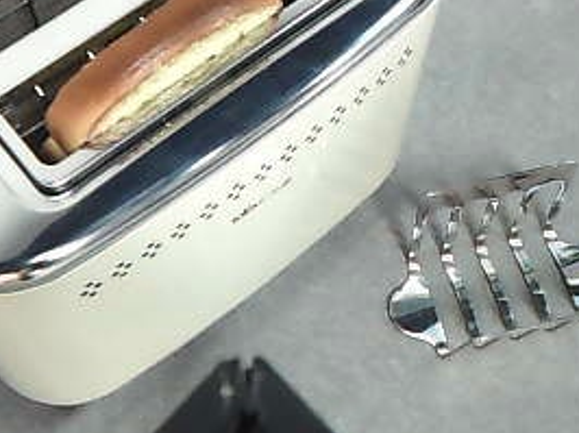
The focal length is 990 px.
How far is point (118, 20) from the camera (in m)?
0.375
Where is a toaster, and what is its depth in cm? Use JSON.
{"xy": [83, 264], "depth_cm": 34.2}
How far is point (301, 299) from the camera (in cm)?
51.6
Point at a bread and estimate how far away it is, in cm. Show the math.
Location: (218, 16)
Endpoints: (134, 29), (182, 94)
Span in pixels = √((182 - 134)² + (94 - 29)²) = 81 px
Actual span ≈ 2.9 cm
Depth = focal length × actual span / span in pixels = 990 × 2.9 / 81 = 35.4 cm
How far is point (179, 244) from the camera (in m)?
0.380
